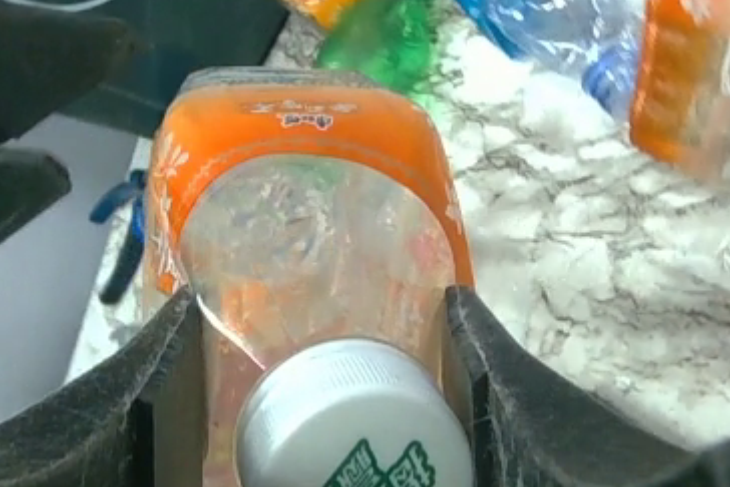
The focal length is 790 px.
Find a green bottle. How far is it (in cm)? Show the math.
Pixel: (386, 39)
Endpoints: (357, 2), (431, 57)
Size in pixels = sqrt((431 - 357)**2 + (57 - 2)**2) = 92 px
Actual size ~ 5.7 cm
Distance = focal length * actual size / size in pixels = 790 * 5.7 / 92 = 48.9 cm
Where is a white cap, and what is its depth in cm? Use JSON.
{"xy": [353, 455], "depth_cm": 9.7}
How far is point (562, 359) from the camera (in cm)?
36.3
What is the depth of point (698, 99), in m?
0.306
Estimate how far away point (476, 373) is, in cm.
10.0
